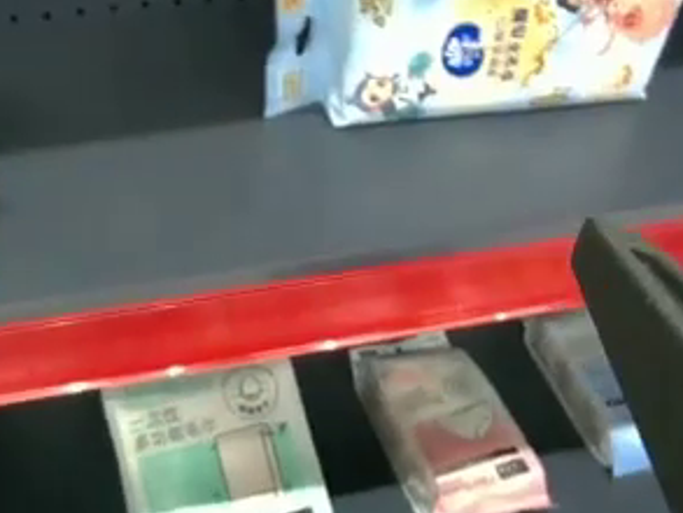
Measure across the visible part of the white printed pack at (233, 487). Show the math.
Actual span: about 16.1 cm
Opposite edges: (129, 510), (318, 469)
Span in the image = sqrt((318 - 129)^2 + (510 - 469)^2) = 193 px
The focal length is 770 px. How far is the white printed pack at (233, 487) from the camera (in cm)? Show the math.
Depth = focal length * actual span / span in the image = 770 * 16.1 / 193 = 64.2 cm
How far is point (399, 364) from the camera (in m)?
0.771
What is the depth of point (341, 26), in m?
0.405
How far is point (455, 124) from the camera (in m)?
0.449
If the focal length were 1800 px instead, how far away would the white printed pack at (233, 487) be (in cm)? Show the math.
Depth = focal length * actual span / span in the image = 1800 * 16.1 / 193 = 150.2 cm
